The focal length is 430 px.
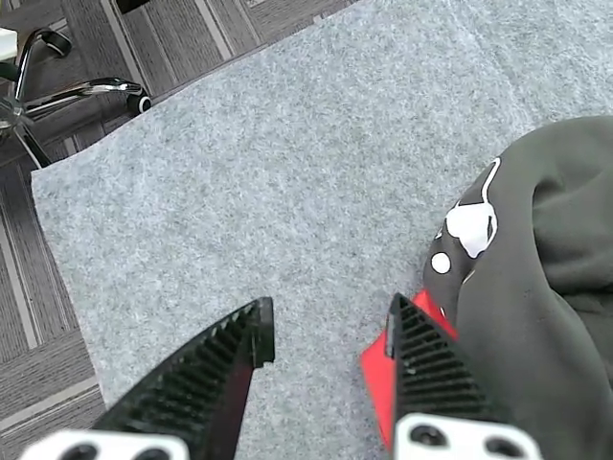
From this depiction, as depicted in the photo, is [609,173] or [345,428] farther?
[345,428]

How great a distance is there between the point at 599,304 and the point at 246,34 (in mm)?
1165

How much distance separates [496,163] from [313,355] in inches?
5.73

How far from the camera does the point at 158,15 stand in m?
1.23

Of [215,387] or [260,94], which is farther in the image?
[260,94]

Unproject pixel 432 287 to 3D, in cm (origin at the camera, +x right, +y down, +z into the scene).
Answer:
(7.2, 3.2, 23.1)

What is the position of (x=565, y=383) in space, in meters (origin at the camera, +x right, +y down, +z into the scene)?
(0.104, 0.061, 0.168)

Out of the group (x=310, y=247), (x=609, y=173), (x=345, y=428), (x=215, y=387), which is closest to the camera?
(x=215, y=387)

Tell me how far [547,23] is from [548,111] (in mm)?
62

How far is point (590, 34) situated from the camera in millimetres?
275

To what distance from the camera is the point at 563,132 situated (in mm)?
226

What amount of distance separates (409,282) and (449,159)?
0.265ft

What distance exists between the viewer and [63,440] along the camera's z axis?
7.2 cm

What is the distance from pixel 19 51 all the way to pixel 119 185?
107.4 centimetres

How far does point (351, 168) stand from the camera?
27.9cm

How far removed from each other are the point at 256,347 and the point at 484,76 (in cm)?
24.5

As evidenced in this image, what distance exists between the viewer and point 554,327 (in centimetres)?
16.9

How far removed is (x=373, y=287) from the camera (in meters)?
0.26

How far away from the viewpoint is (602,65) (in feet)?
0.88

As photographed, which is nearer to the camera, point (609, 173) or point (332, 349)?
point (609, 173)

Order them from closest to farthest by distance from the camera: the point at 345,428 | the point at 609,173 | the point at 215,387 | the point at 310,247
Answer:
the point at 215,387
the point at 609,173
the point at 345,428
the point at 310,247

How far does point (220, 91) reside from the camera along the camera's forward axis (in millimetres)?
304

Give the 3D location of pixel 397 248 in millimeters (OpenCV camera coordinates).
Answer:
(61, 14, 264)
